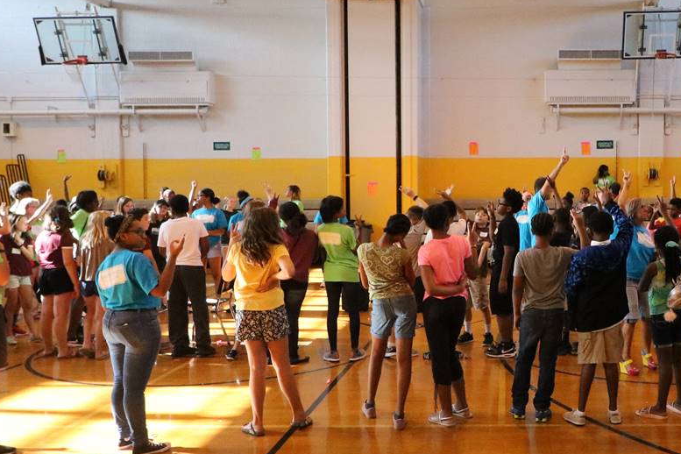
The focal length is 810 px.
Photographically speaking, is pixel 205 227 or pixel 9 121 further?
pixel 9 121

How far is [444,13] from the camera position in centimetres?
1693

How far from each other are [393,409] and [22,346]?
203 inches

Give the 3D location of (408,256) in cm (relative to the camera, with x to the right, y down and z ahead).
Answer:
(50, 21, 574)

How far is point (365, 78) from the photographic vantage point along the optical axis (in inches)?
601

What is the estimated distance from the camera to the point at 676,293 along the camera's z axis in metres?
5.17

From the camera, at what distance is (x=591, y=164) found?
54.1ft

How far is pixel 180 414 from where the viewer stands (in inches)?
259

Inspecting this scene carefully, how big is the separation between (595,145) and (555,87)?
150 centimetres

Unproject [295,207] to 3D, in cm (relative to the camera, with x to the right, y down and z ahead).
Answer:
(-36, -18, 779)

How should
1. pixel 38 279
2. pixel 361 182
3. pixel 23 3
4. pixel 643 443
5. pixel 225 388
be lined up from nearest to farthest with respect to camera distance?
pixel 643 443 < pixel 225 388 < pixel 38 279 < pixel 361 182 < pixel 23 3

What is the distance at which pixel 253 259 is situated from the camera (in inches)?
220

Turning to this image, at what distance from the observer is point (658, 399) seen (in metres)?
5.72

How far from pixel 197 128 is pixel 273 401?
40.0 feet

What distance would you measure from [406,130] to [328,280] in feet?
26.7

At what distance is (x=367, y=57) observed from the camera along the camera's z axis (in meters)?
15.2

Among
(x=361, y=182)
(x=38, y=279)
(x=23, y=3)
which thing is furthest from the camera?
(x=23, y=3)

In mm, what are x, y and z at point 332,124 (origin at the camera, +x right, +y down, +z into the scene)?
(-55, -1893, 15458)

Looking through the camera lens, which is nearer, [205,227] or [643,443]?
[643,443]

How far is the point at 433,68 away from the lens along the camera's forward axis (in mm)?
17054

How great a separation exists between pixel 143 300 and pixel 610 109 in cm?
1302

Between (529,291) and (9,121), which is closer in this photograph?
(529,291)

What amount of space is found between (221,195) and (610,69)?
339 inches
